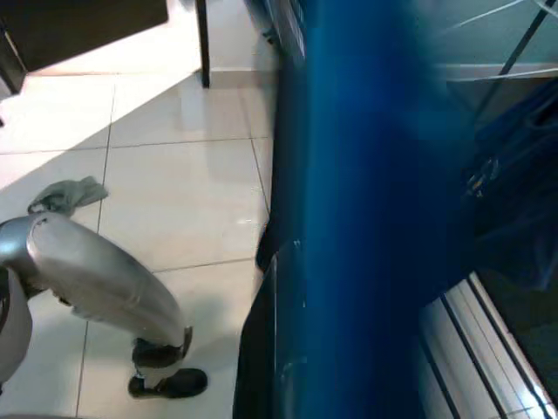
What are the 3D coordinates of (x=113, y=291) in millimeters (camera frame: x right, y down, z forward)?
(-188, 99, 399)

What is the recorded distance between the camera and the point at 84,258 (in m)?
0.37

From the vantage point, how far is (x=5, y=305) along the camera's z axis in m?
0.30

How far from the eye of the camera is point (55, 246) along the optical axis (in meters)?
0.35

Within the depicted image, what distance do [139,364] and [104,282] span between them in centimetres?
27.4

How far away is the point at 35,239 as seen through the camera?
0.34 metres

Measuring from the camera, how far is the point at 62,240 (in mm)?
360

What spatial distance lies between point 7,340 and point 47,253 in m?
0.08

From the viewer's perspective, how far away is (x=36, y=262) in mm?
333

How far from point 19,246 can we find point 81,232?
2.52 inches

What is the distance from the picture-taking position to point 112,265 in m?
0.40

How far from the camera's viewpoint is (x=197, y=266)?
3.107 ft

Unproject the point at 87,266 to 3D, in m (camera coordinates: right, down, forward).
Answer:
(-0.202, 0.067, 0.371)

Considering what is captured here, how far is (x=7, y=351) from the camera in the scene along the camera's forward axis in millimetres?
298

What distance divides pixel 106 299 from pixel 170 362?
0.25m

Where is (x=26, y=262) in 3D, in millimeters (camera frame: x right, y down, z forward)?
(-239, 55, 331)
